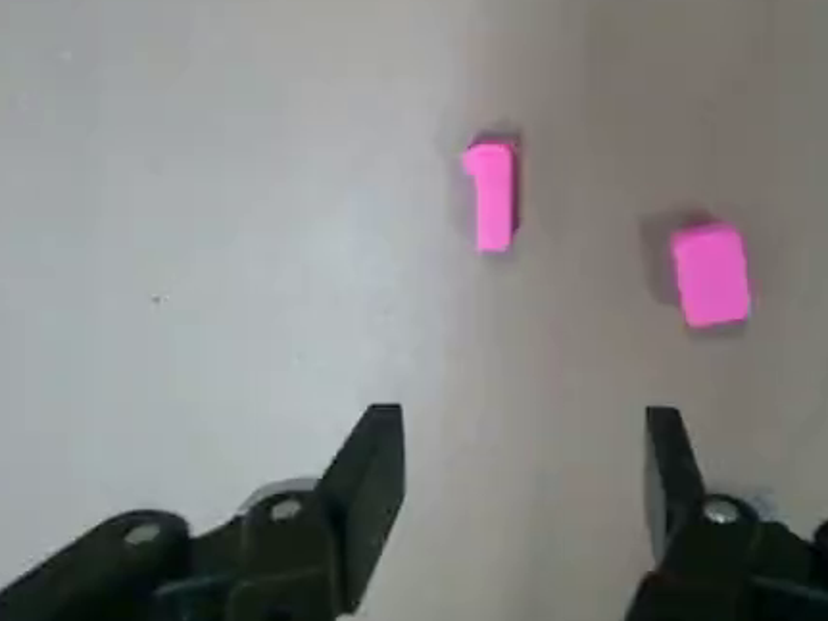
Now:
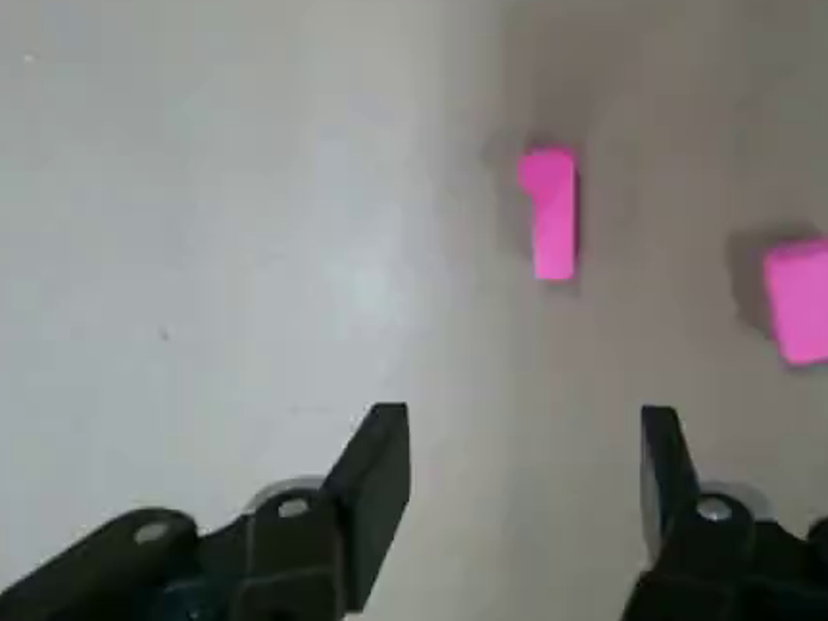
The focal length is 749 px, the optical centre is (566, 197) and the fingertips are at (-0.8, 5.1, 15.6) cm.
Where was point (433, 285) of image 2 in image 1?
[391, 259]
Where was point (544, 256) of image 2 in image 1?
[485, 233]
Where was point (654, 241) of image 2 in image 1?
[578, 221]
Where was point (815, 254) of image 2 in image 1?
[713, 234]
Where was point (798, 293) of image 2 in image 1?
[698, 267]
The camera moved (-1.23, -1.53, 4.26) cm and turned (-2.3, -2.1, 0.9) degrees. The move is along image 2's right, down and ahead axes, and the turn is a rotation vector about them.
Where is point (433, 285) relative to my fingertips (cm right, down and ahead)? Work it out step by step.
In image 1: (391, 259)
Lens distortion: small
Corrected for the turn = (391, 259) rotated by (2.3, 2.1, -0.9) degrees = (421, 231)
Disparity in y = 231 - 285 = -54 px
Pixels from centre = 231 - 197 = 34 px
Depth = (focal length × move down - pixels from centre × move ahead) / disparity = (749 × (-1.53) - 34 × 4.26) / (-54) = (-1145.97 - 144.84) / (-54) = -1290.81 / (-54) = 23.9 cm
Right of the camera = (x - centre x) × depth / focal length = (433 - 566) × 23.9 / 749 = -4.2 cm
Down from the camera = (y - centre y) × depth / focal length = (285 - 197) × 23.9 / 749 = 2.8 cm
From the fingertips = (right, down, depth) - fingertips = (-4.2, 2.8, 23.9) - (-0.8, 5.1, 15.6) = (-3.4, -2.3, 8.3) cm
Between the fingers? no
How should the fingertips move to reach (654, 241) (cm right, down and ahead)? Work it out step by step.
In image 1: (578, 221)
Lens distortion: small
Corrected for the turn = (578, 221) rotated by (2.3, 2.1, -0.9) degrees = (606, 191)
Disparity in y = 191 - 241 = -50 px
Pixels from centre = 191 - 197 = -6 px
Depth = (focal length × move down - pixels from centre × move ahead) / disparity = (749 × (-1.53) - (-6) × 4.26) / (-50) = (-1145.97 - (-25.56)) / (-50) = -1120.41 / (-50) = 22.4 cm
Right of the camera = (x - centre x) × depth / focal length = (654 - 566) × 22.4 / 749 = 2.6 cm
Down from the camera = (y - centre y) × depth / focal length = (241 - 197) × 22.4 / 749 = 1.3 cm
From the fingertips = (right, down, depth) - fingertips = (2.6, 1.3, 22.4) - (-0.8, 5.1, 15.6) = (3.4, -3.8, 6.8) cm
Between the fingers? no
